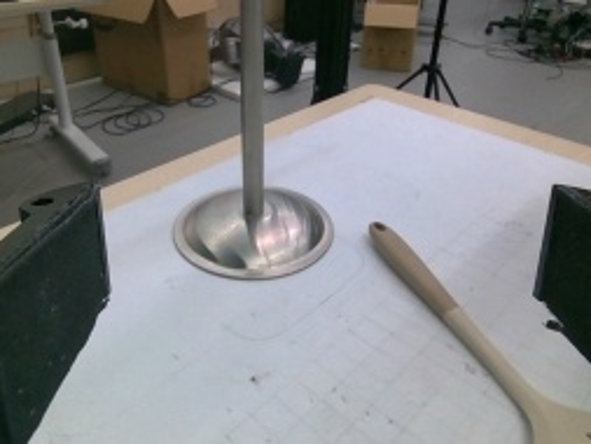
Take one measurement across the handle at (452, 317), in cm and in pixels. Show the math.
Real size ≈ 19.9 cm
Endpoints: (371, 223), (539, 418)
Apparent size = sqrt((539 - 371)^2 + (418 - 223)^2) = 257 px
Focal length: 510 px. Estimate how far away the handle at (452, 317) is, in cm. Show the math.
Depth = focal length * real size / apparent size = 510 * 19.9 / 257 = 39.5 cm
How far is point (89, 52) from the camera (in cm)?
257.8
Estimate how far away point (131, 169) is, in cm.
185.6
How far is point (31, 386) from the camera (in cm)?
6.7
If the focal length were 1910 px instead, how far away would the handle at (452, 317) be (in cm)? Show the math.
Depth = focal length * real size / apparent size = 1910 * 19.9 / 257 = 147.9 cm
